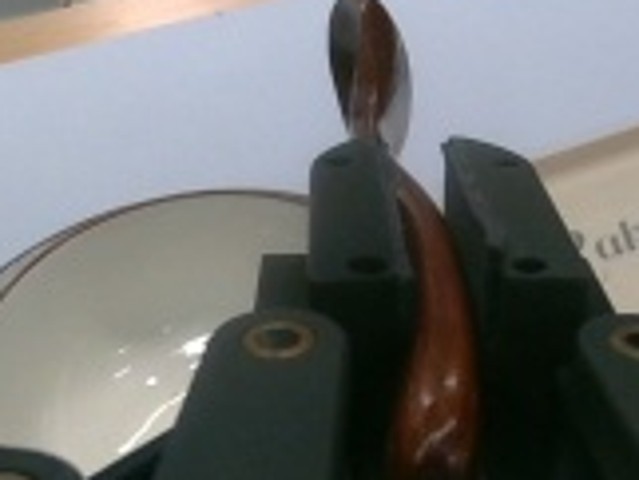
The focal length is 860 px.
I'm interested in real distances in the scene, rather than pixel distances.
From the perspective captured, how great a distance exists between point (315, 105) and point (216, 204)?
0.182m

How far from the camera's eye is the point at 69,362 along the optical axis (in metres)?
0.253

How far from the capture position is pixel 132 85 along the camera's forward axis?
1.496 feet

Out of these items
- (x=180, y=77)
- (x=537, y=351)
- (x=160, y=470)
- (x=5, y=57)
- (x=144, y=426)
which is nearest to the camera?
(x=160, y=470)

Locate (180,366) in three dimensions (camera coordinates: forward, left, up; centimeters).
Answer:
(26.9, 4.3, -3.9)

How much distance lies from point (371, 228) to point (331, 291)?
1.2cm

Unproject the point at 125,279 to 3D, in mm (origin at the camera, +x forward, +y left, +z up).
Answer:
(260, 58, -12)

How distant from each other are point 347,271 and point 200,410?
0.076 ft

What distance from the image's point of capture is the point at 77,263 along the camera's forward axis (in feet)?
0.831

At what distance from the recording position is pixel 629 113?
0.408 metres

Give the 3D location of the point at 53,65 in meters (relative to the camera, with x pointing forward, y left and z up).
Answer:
(0.477, 0.145, 0.096)

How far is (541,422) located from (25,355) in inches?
7.32

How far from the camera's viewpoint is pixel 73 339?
0.831 feet

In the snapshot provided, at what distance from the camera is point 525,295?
8.3 centimetres

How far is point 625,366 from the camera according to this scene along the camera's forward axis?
73 mm

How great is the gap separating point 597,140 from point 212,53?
0.215 metres

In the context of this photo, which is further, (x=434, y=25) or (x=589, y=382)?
(x=434, y=25)

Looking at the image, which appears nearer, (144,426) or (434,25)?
(144,426)

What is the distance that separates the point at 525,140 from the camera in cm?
39.7

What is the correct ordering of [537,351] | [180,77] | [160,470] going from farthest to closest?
[180,77]
[537,351]
[160,470]

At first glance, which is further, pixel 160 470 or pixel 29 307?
pixel 29 307

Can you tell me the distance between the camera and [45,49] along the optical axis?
1.769ft
